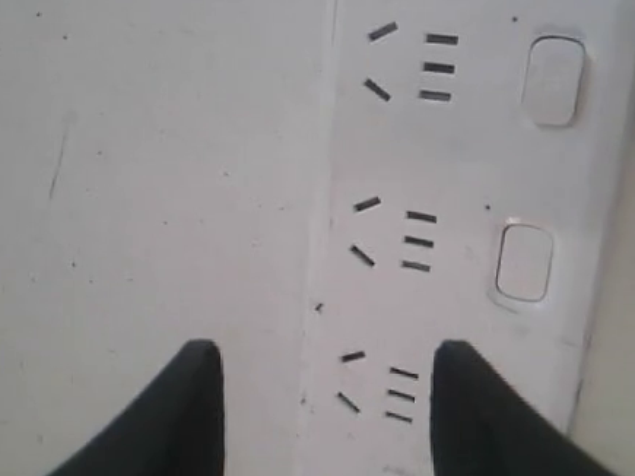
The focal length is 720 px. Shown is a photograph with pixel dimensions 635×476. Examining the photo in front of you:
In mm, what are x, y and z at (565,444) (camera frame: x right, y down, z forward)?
(29, 24, 87)

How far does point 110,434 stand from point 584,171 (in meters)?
0.110

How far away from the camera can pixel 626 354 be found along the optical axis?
0.186 m

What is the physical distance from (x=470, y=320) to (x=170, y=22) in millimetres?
128

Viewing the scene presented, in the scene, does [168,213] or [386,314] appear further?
[168,213]

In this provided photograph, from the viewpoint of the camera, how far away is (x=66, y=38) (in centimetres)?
23.8

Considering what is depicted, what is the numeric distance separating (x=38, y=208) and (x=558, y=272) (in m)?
0.187

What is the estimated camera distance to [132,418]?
9.2 cm

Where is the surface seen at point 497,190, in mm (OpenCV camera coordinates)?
(40, -11, 160)

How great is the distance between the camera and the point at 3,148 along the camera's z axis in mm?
262

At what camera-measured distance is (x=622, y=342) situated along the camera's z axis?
0.186 m

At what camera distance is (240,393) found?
0.797ft

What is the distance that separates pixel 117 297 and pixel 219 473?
0.152 metres

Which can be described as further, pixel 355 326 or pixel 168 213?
pixel 168 213

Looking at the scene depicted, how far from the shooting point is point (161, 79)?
22.5cm

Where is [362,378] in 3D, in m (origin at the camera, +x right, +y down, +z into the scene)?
(0.012, 0.036, 0.188)

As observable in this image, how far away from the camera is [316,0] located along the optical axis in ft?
0.643

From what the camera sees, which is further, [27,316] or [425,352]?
[27,316]

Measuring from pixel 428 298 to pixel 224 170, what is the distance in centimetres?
8.3

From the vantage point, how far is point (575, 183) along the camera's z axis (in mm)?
153
